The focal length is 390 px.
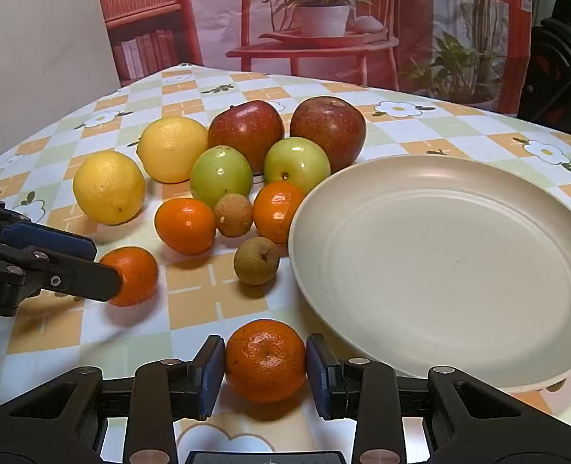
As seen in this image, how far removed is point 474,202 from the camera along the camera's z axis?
0.876 ft

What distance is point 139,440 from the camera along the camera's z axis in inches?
2.35

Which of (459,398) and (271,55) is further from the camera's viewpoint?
(271,55)

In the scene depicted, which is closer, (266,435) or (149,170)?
(266,435)

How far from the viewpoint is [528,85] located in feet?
3.672

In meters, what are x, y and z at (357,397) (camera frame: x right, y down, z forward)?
(0.019, 0.042, 0.093)

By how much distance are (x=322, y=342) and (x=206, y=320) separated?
0.096m

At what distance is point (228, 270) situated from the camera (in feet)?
0.783

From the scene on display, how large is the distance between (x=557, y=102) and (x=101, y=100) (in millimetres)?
1328

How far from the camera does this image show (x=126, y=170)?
26.6cm

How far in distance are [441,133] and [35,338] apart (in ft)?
1.330

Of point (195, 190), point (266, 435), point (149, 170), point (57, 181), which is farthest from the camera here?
point (57, 181)

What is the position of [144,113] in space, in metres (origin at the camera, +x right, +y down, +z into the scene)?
(-0.188, -0.161, 0.485)

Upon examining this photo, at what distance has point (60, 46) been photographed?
1001mm

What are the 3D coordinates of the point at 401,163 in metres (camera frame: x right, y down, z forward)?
(0.086, -0.051, 0.280)

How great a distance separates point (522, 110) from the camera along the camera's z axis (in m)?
1.201

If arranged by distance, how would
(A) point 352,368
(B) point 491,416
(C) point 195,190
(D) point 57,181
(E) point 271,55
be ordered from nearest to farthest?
(B) point 491,416, (A) point 352,368, (C) point 195,190, (D) point 57,181, (E) point 271,55

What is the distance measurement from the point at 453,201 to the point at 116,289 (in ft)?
0.767

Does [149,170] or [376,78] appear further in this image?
[376,78]

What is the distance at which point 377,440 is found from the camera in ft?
0.203

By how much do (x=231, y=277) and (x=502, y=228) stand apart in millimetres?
187

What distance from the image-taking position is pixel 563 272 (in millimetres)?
201

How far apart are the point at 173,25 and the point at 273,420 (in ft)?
2.994
